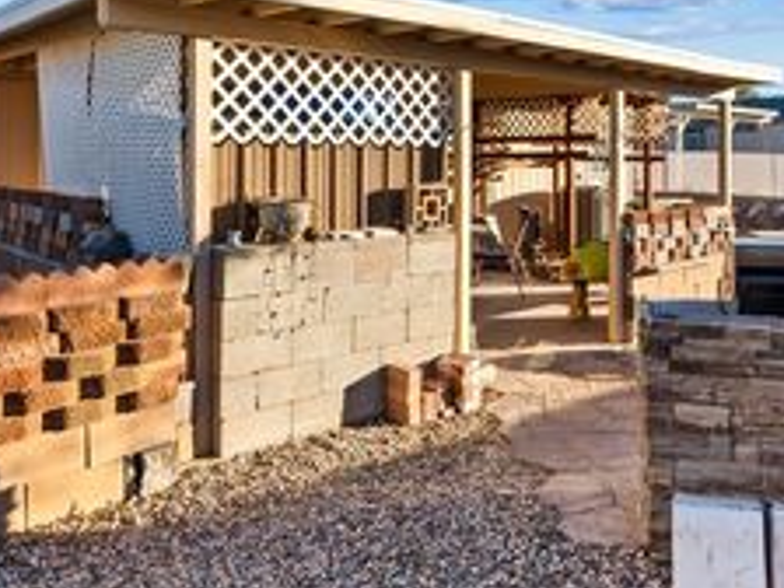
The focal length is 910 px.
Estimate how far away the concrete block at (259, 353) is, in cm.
484.4
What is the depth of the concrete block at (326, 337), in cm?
521.5
